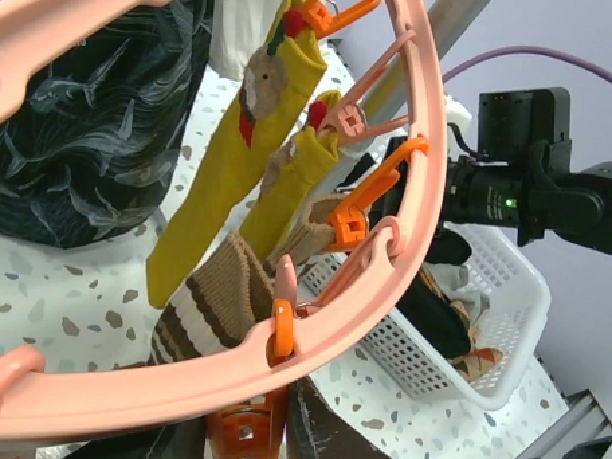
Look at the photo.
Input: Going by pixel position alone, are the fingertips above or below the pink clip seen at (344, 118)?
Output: In the camera image, the fingertips are below the pink clip seen at (344, 118).
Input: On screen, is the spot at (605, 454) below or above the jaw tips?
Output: The spot at (605, 454) appears below the jaw tips in the 2D image.
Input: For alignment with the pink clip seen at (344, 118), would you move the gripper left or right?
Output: Right, that's it.
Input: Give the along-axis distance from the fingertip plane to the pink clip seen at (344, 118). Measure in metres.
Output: The pink clip seen at (344, 118) is 0.148 m ahead.
